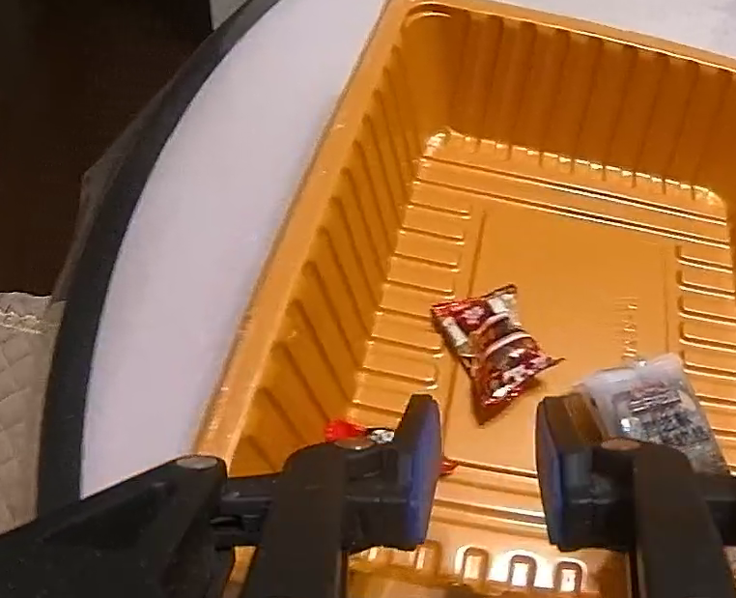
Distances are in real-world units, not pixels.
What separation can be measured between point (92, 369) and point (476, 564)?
0.553 feet

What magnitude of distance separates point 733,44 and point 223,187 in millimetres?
359

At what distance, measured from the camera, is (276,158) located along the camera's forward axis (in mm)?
353

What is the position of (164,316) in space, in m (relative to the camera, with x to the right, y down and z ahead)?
(-0.087, 0.008, 0.298)

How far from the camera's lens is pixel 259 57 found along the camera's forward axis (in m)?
0.402

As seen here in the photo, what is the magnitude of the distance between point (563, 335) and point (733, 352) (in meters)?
0.078

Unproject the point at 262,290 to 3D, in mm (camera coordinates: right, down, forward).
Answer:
(-33, -2, 221)

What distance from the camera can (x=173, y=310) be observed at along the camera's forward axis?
30.0cm

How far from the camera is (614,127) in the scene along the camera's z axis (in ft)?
1.096

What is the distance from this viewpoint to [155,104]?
0.379m

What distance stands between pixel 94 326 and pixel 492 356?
0.165m

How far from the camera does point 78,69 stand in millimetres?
1565

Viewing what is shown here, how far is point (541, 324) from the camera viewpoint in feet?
0.960

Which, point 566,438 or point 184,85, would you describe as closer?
point 566,438

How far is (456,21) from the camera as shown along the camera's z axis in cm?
32.1

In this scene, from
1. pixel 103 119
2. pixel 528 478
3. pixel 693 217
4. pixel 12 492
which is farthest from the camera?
pixel 103 119

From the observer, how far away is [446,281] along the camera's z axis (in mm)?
304

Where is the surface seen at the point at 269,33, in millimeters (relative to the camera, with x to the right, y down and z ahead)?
(-64, -160, 418)

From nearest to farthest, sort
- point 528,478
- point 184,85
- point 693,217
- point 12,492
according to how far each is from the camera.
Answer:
point 528,478 → point 693,217 → point 184,85 → point 12,492

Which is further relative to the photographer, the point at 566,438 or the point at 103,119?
the point at 103,119

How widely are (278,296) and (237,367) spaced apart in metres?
0.027

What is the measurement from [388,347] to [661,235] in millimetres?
144
